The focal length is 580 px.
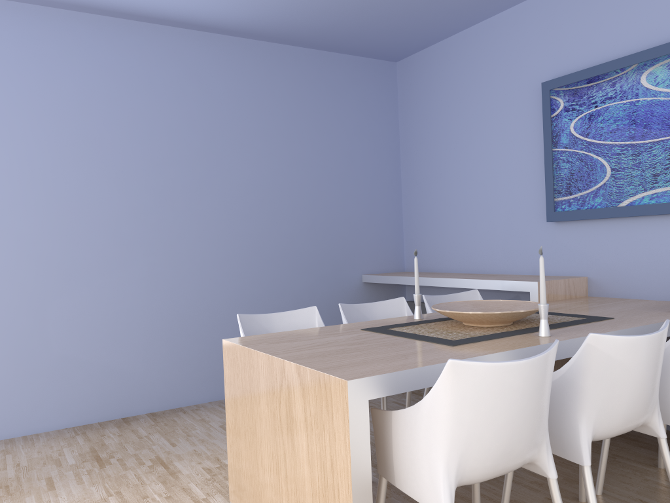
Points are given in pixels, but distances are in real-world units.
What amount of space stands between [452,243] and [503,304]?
6.15 ft

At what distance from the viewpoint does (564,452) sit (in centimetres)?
192

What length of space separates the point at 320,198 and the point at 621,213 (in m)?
2.26

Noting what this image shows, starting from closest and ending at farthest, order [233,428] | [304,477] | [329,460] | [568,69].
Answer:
[329,460] → [304,477] → [233,428] → [568,69]

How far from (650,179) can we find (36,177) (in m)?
3.64

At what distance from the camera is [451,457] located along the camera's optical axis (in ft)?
5.12

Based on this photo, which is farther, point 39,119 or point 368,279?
point 368,279

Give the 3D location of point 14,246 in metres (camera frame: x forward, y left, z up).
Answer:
(3.59, 1.98, 0.03)

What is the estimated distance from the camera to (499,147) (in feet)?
13.7

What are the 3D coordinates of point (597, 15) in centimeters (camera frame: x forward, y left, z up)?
(347, -157, 141)

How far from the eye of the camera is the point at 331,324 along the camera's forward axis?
4.76 metres

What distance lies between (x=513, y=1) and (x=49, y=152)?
3.21 m

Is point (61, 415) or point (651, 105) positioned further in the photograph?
point (61, 415)

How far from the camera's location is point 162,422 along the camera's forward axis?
3774 millimetres

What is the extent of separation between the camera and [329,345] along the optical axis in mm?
2231

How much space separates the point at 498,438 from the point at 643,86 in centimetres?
247

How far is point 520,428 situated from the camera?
1.62m

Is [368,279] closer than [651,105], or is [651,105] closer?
[651,105]

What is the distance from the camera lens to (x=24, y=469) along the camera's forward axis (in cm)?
303

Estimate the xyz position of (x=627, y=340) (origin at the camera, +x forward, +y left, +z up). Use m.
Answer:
(1.85, -0.93, -0.28)

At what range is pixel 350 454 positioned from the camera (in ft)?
5.39

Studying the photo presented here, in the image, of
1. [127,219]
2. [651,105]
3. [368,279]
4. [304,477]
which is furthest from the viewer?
[368,279]

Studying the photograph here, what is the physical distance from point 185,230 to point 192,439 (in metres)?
1.47
